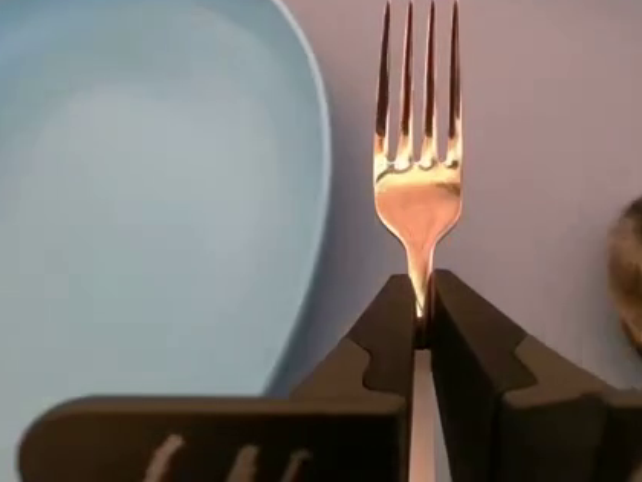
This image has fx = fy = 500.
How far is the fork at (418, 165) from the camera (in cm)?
11.8
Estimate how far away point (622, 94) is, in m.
0.160
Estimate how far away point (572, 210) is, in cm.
15.1
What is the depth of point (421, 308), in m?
0.088
